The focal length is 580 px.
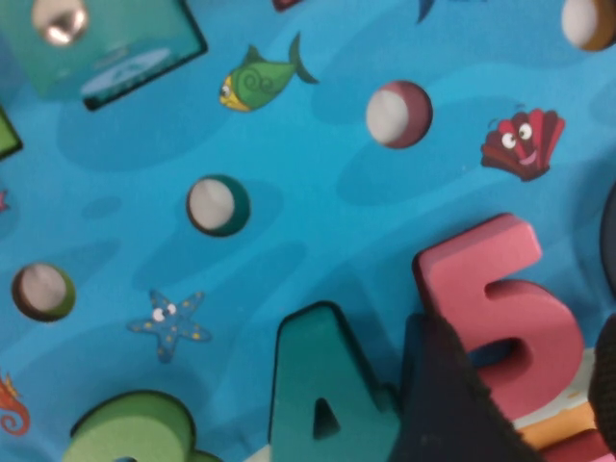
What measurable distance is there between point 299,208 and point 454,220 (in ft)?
0.102

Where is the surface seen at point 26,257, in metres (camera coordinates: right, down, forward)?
(-0.057, 0.004, 0.119)

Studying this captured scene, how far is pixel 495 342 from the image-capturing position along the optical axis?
0.403 ft

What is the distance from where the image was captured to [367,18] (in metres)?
0.108

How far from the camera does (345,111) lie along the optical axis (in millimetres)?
112

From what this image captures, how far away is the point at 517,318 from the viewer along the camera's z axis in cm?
11.4

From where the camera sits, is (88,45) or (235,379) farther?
(235,379)

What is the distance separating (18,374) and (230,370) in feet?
0.146

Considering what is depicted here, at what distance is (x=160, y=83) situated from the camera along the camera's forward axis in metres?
0.110

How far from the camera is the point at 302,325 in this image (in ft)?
0.387

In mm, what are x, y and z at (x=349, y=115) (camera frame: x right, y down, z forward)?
(8, -23, 112)

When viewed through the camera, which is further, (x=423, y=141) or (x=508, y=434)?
(x=423, y=141)

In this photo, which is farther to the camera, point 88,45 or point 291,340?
point 291,340

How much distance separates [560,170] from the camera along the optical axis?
0.115 meters

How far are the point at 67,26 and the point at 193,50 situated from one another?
0.110ft

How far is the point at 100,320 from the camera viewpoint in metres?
0.122

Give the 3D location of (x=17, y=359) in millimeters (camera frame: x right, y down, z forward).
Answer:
(-61, 26, 124)

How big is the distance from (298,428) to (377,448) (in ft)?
0.053

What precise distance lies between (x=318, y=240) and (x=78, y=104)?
52 mm

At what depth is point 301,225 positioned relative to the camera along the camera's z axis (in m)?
0.117

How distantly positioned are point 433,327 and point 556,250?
0.107ft
